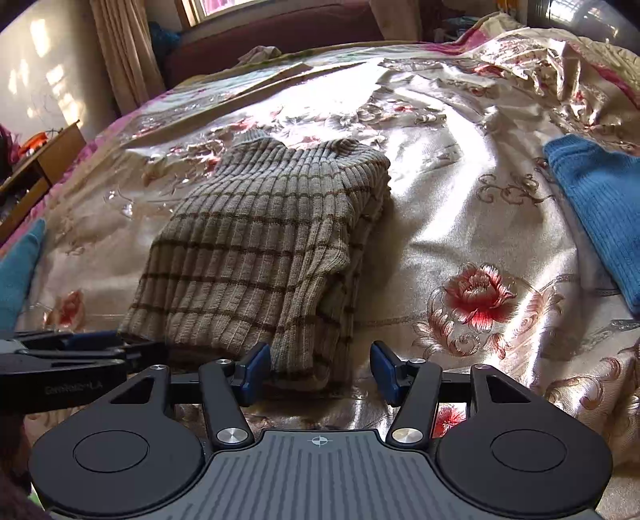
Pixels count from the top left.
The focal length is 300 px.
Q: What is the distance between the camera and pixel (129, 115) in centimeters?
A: ~92.3 cm
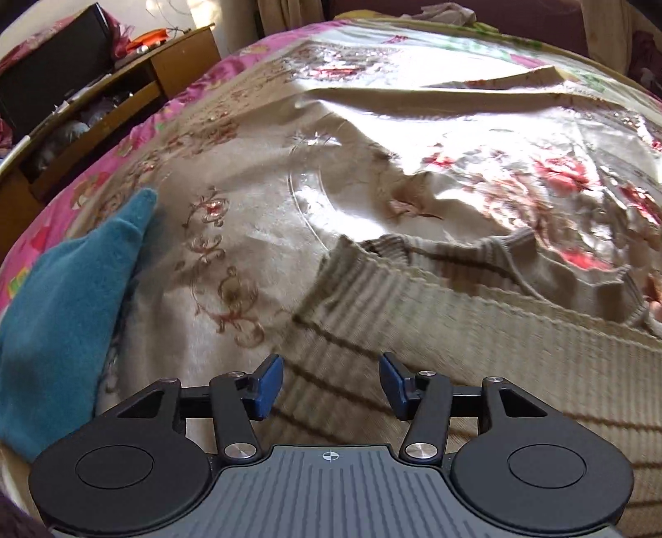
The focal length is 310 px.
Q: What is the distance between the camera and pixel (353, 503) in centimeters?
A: ~4.1 cm
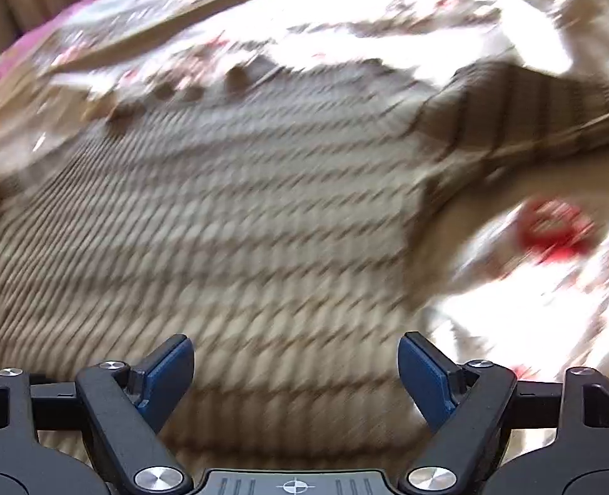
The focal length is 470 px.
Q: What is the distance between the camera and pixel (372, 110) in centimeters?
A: ~33.2 cm
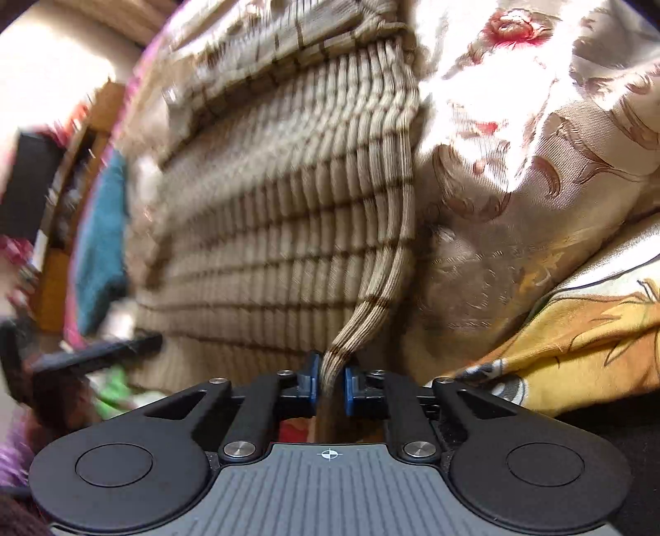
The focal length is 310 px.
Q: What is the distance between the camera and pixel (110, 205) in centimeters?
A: ~45.6 cm
